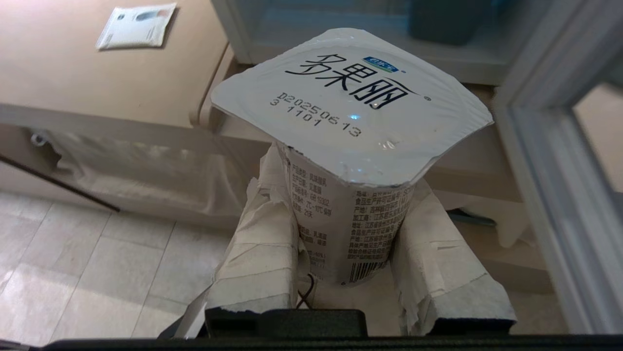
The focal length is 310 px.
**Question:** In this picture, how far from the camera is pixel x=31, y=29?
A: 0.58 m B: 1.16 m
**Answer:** A

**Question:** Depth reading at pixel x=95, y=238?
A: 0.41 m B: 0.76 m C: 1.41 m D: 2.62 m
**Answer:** C

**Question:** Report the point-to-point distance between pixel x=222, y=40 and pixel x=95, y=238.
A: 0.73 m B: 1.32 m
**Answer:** B

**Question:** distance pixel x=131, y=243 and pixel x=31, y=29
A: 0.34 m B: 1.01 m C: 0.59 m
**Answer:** B

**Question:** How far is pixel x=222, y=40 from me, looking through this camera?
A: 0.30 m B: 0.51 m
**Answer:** B

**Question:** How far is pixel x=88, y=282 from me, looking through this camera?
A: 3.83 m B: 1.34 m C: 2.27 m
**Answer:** B

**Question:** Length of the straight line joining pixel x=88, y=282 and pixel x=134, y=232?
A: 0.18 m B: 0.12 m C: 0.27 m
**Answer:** C

